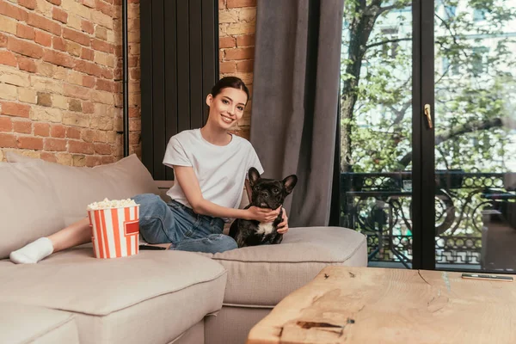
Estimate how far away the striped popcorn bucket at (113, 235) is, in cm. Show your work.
Edges: (113, 208), (113, 258)
Real size: about 18.4 cm
Size in the image = 258 - 208 = 50 px
Focal length: about 490 px
Distance = focal length * real size / size in the image = 490 * 18.4 / 50 = 180.3 cm
